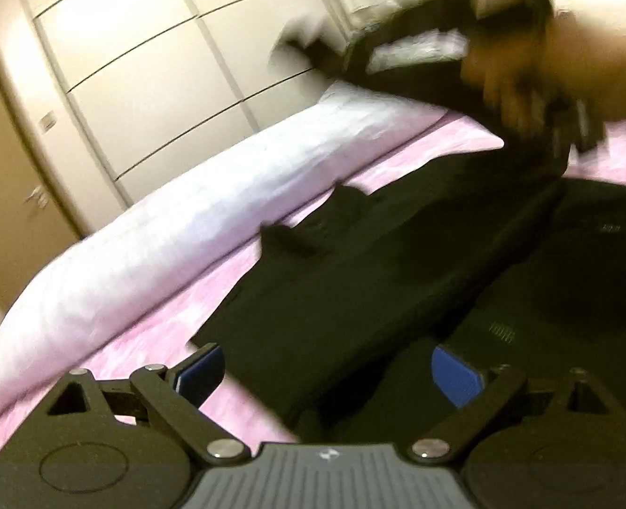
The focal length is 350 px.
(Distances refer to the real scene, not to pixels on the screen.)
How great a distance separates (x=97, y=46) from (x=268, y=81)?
1.189 metres

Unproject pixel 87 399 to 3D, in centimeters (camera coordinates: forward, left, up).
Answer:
(7.2, 5.9, -3.6)

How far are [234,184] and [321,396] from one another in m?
0.477

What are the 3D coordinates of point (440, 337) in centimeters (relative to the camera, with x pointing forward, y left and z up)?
(25.6, -9.8, -6.3)

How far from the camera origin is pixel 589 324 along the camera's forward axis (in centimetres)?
17.4

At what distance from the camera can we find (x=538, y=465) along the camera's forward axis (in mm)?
46

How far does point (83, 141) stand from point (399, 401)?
7.222ft

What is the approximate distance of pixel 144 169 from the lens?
1930 millimetres

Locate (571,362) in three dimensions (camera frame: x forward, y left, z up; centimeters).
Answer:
(16.2, -15.3, -6.3)

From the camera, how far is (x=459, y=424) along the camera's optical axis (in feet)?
0.217

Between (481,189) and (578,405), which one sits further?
(481,189)

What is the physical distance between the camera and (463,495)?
0.045 m

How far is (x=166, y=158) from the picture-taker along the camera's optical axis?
1.968 metres

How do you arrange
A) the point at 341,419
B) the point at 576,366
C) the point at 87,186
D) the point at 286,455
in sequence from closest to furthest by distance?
the point at 286,455 < the point at 576,366 < the point at 341,419 < the point at 87,186

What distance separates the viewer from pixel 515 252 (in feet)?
0.903

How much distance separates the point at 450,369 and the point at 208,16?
2.461 metres

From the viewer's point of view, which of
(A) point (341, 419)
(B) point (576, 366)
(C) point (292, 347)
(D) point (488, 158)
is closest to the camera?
(B) point (576, 366)

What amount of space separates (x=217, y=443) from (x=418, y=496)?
40 millimetres

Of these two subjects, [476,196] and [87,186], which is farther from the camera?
[87,186]

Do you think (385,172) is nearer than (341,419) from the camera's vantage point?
No

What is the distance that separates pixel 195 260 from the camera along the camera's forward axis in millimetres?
588

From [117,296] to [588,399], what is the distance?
634 millimetres

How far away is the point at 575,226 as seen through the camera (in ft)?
0.821
